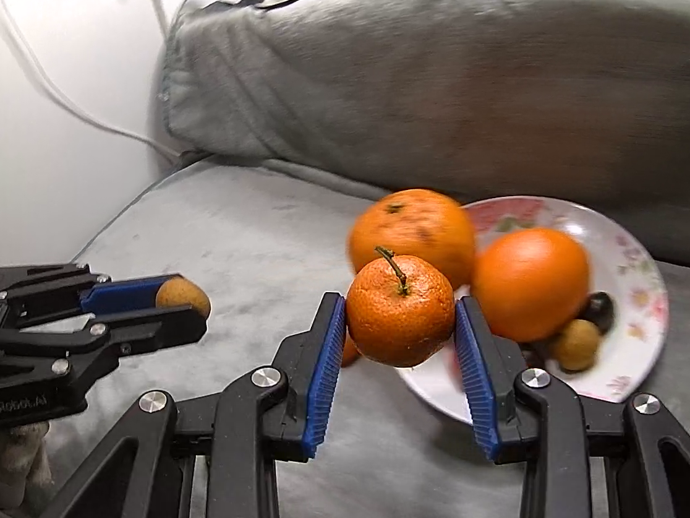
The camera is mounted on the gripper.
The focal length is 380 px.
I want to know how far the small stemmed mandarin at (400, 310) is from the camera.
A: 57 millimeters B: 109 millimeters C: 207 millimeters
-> B
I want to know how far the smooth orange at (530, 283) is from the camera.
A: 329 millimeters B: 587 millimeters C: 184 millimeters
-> C
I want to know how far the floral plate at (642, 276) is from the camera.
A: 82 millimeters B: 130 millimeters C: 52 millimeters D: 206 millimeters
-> D
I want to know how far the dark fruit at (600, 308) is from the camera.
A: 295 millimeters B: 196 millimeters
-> B
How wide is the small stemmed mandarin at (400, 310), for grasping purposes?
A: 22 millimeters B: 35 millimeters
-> B
